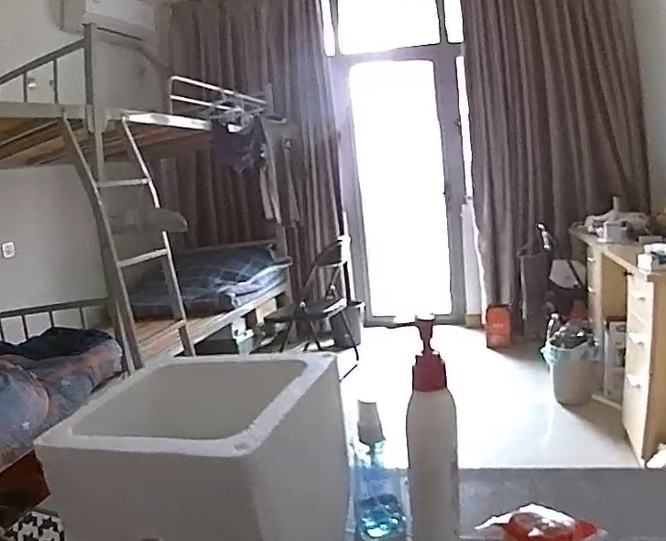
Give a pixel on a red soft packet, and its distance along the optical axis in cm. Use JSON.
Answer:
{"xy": [542, 532], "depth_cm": 36.4}

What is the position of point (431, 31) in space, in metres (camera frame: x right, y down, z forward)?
(0.629, -1.681, 3.606)

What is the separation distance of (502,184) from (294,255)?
1438mm

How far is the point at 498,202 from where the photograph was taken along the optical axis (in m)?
3.465

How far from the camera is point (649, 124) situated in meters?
2.998

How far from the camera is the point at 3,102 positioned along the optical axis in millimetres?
1490

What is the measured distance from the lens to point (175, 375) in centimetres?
44.4

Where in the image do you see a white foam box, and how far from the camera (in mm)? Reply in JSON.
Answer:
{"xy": [203, 484], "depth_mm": 274}

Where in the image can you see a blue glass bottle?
(377, 475)

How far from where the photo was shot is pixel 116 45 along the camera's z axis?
3418 mm

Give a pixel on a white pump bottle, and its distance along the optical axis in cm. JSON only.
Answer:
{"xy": [432, 466], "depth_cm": 35.5}

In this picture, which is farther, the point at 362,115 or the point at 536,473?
the point at 362,115

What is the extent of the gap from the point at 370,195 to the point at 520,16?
1.608 meters

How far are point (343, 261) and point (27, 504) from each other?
2008mm

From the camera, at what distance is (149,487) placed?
284mm

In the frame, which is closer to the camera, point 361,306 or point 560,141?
point 560,141

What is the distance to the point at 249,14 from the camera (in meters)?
3.722

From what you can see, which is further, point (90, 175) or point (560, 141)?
point (560, 141)

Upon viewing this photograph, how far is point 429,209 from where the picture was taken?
3.776 metres

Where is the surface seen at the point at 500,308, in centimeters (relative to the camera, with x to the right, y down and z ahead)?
(99.5, 20.7, 325.0)

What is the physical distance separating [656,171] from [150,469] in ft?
11.323
